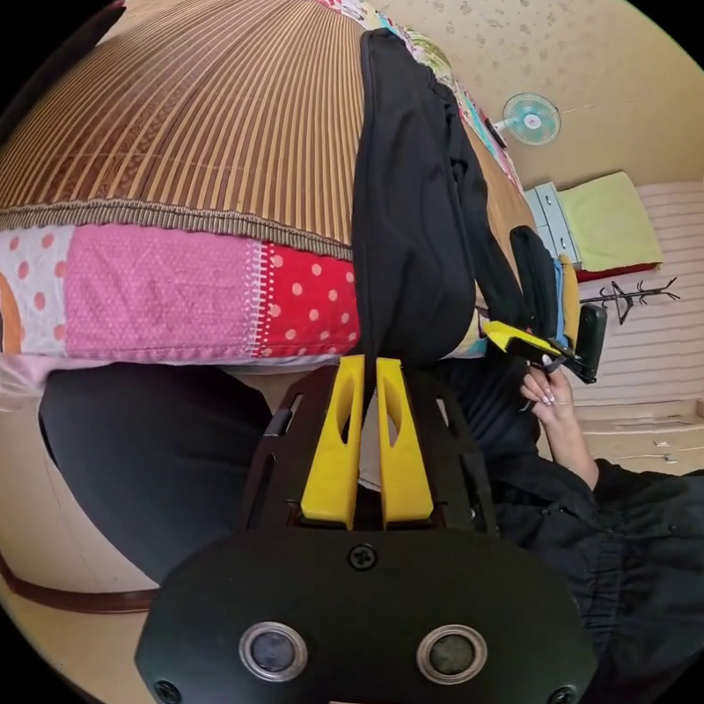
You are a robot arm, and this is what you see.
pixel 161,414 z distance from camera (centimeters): 13.8
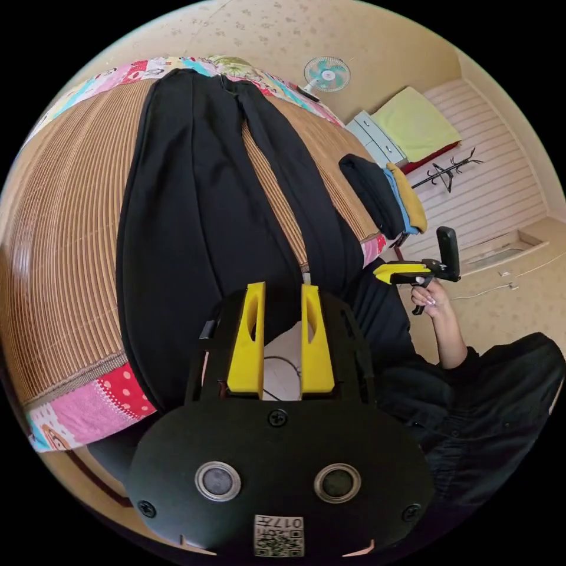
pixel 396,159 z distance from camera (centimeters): 145.3
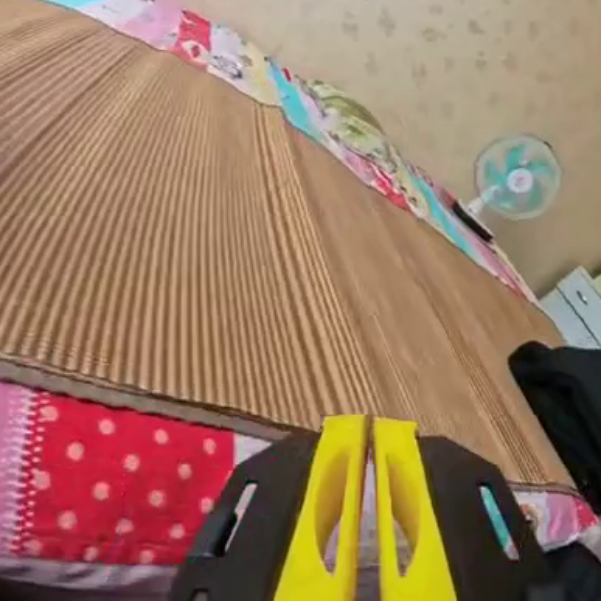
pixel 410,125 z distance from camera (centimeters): 192.0
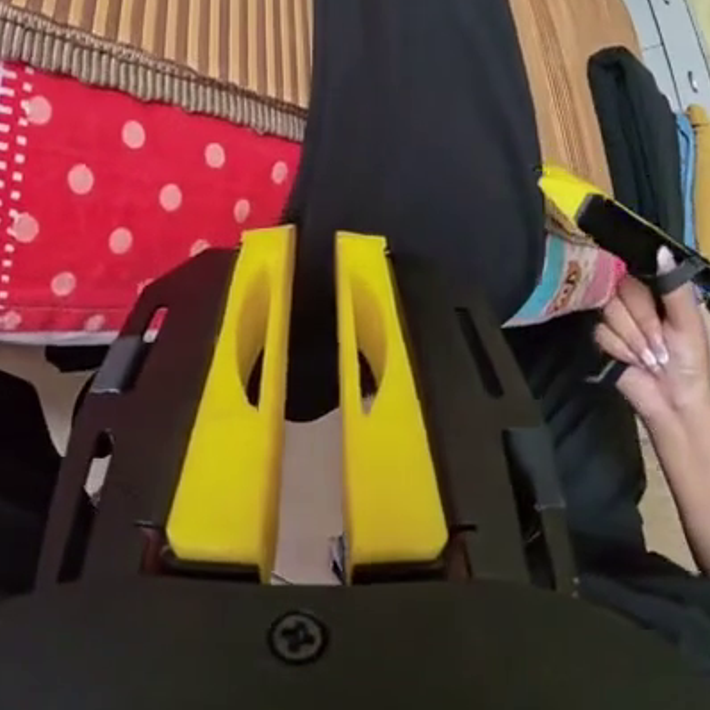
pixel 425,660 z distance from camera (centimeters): 5.2
